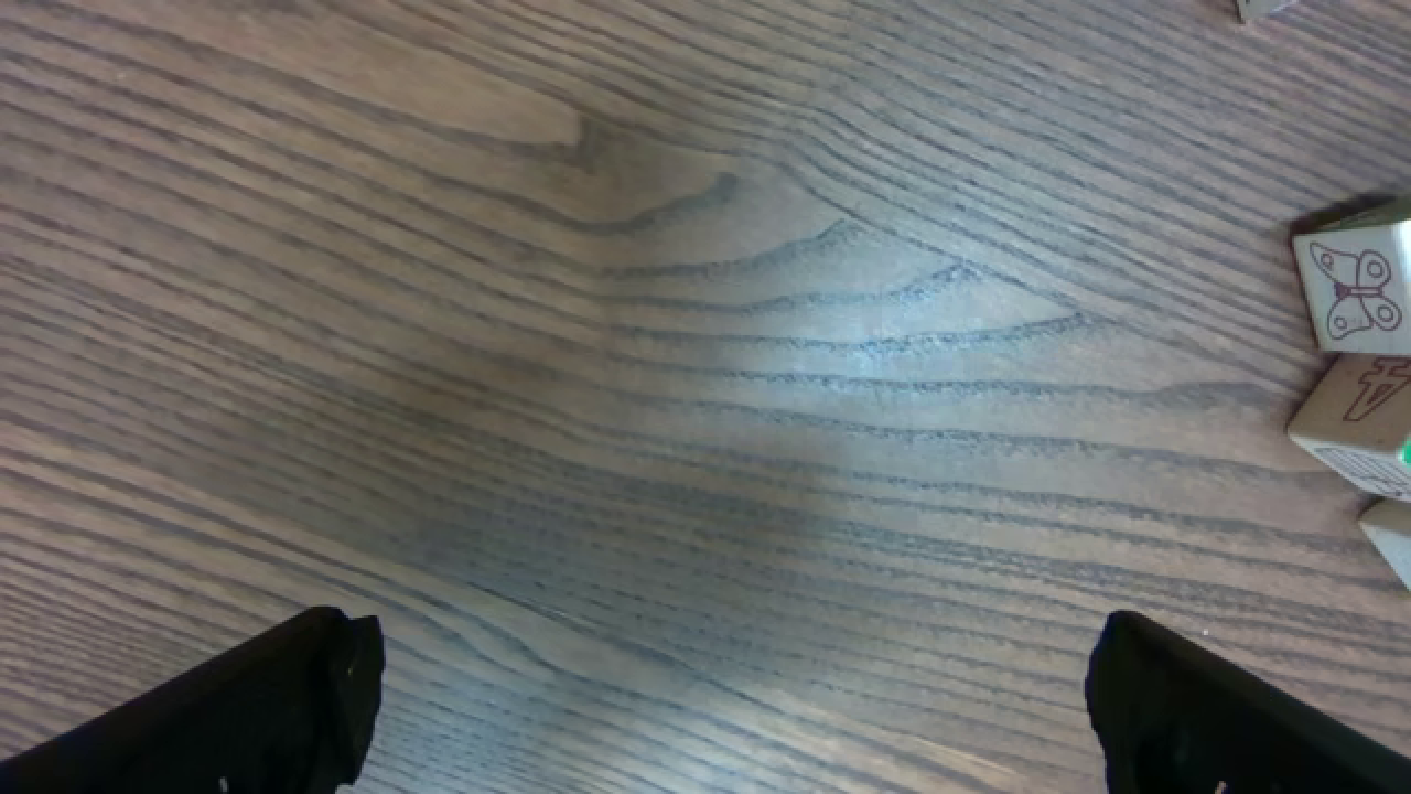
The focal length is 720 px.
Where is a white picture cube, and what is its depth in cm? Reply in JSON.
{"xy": [1350, 426], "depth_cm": 16.7}
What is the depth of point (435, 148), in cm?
17.5
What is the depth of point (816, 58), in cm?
17.4
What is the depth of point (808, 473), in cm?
18.4
